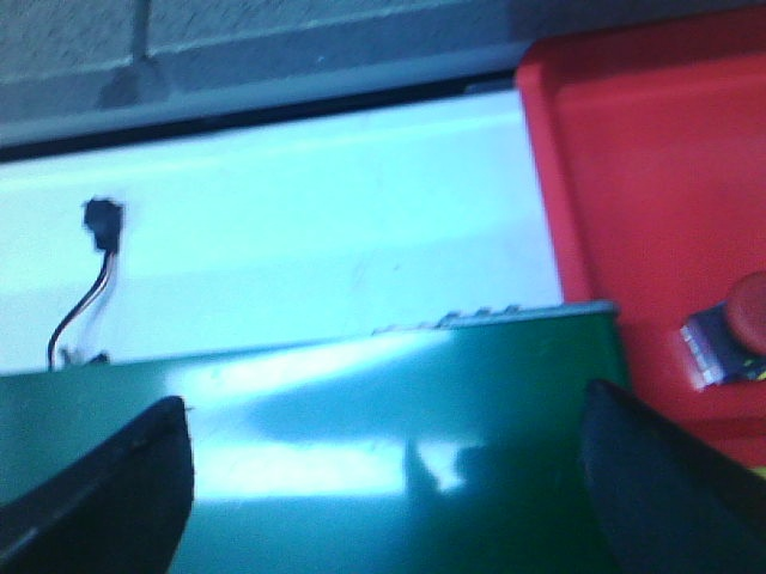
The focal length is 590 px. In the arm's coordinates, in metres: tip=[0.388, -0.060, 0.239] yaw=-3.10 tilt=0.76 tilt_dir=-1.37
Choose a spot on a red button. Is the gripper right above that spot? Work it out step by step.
Red button: at (751, 309)
Spot straight below the gripper: (446, 478)
Gap right in the image ≈ 0.128 m
Gap up in the image ≈ 0.062 m
Image right, in the arm's axes = (cos(yaw), sin(yaw)) = (cos(-3.10), sin(-3.10)) = (-0.999, -0.042)
Image up, in the arm's axes = (-sin(yaw), cos(yaw)) = (0.042, -0.999)
Move = gap right * image right + gap up * image up = 0.128 * (-0.999, -0.042) + 0.062 * (0.042, -0.999) = (-0.125, -0.067) m
Goal = tip + move = (0.388, -0.060) + (-0.125, -0.067) = (0.263, -0.127) m
Length of the move = sqrt((-0.125)^2 + (-0.067)^2) = 0.142 m
Lined up (within 0.02 m)? 0.142 >= 0.02, so no
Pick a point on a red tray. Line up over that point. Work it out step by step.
Red tray: at (646, 178)
Spot straight below the gripper: (446, 478)
Gap right in the image ≈ 0.122 m
Gap up in the image ≈ 0.165 m
Image right, in the arm's axes = (cos(yaw), sin(yaw)) = (cos(-3.10), sin(-3.10)) = (-0.999, -0.042)
Image up, in the arm's axes = (-sin(yaw), cos(yaw)) = (0.042, -0.999)
Move = gap right * image right + gap up * image up = 0.122 * (-0.999, -0.042) + 0.165 * (0.042, -0.999) = (-0.115, -0.170) m
Goal = tip + move = (0.388, -0.060) + (-0.115, -0.170) = (0.273, -0.230) m
Length of the move = sqrt((-0.115)^2 + (-0.170)^2) = 0.205 m
Lined up to begin with (within 0.02 m)? 0.205 >= 0.02, so no
